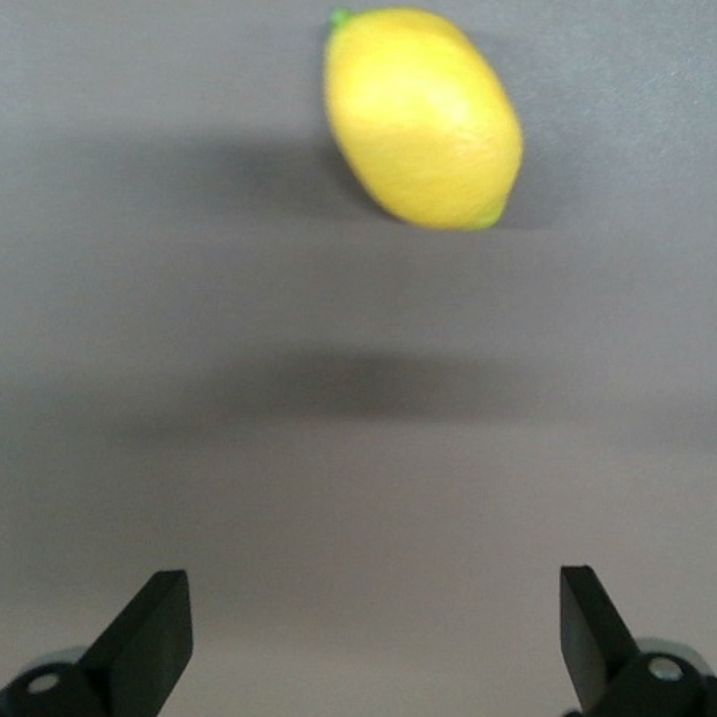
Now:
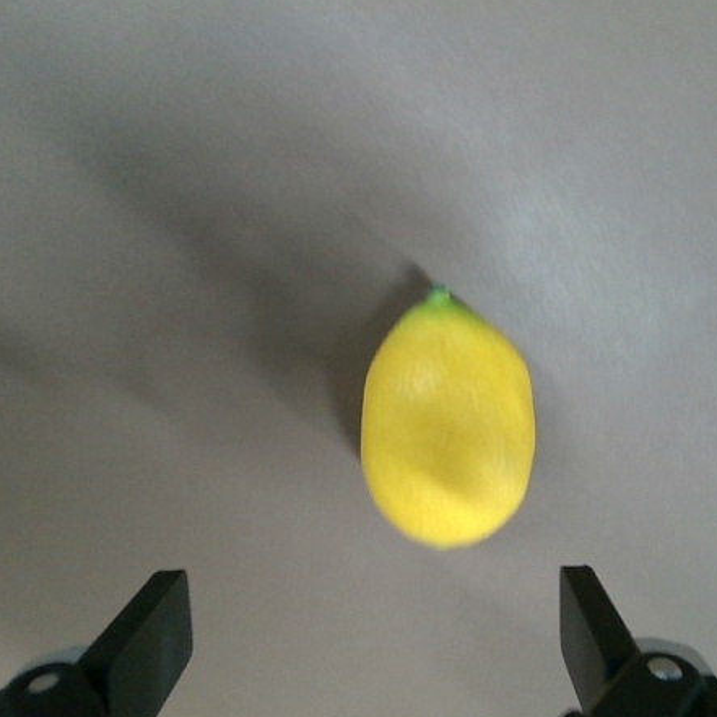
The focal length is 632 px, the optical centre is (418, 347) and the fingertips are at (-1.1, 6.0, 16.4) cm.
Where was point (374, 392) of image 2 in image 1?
[336, 124]
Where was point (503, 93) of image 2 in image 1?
out of view
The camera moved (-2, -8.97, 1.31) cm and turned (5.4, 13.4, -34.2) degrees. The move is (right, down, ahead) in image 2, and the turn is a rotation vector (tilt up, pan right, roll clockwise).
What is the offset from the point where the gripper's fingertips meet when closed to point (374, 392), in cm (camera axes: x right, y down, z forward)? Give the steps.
Match in image 1: (336, 124)
Lens distortion: small
With the camera's turn undone = (336, 124) rotated by (-5.4, -13.4, 34.2) degrees = (319, 130)
Shift in y = 130 - 392 = -262 px
Pixels from centre = 130 - 347 = -217 px
Depth = (focal length · move down - pixels from centre · move ahead) / shift = (632 · (-8.97) - (-217) · 1.31) / (-262) = (-5669.04 - (-284.27)) / (-262) = -5384.77 / (-262) = 20.6 cm
Right of the camera = (x - centre x) · depth / focal length = (374 - 418) · 20.6 / 632 = -1.4 cm
Down from the camera = (y - centre y) · depth / focal length = (392 - 347) · 20.6 / 632 = 1.5 cm
Offset = (right, down, depth) - fingertips = (-1.4, 1.5, 20.6) - (-1.1, 6.0, 16.4) = (-0.3, -4.5, 4.2) cm
Between the fingers? no
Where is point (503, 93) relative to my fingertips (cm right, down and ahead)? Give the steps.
Match in image 1: out of view, so can't triangulate
Estimated depth ≈ 22.4 cm
Right of the camera = (x - centre x) · depth / focal length = (503 - 418) · 22.4 / 632 = 3.0 cm
Down from the camera = (y - centre y) · depth / focal length = (93 - 347) · 22.4 / 632 = -9.0 cm
Offset = (right, down, depth) - fingertips = (3.0, -9.0, 22.4) - (-1.1, 6.0, 16.4) = (4.1, -15.0, 6.0) cm
Between the fingers? no
